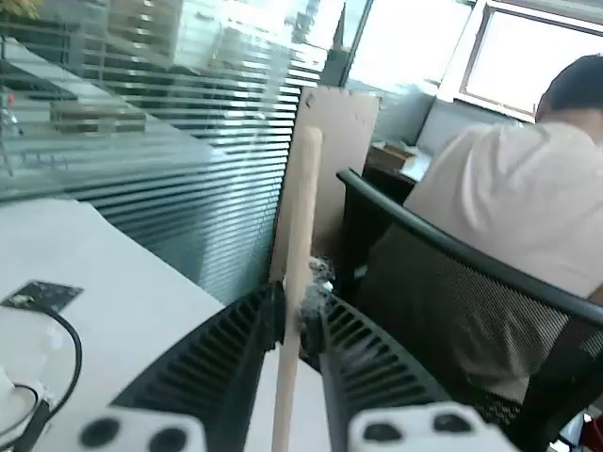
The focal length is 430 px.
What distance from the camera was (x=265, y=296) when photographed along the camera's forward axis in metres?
0.12

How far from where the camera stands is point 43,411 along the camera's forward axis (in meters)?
0.42

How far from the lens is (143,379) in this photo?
0.09 metres

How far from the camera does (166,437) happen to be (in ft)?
0.24

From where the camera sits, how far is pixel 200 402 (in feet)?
0.28

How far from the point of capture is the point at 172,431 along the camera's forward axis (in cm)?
7.5

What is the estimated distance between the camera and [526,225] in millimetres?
728
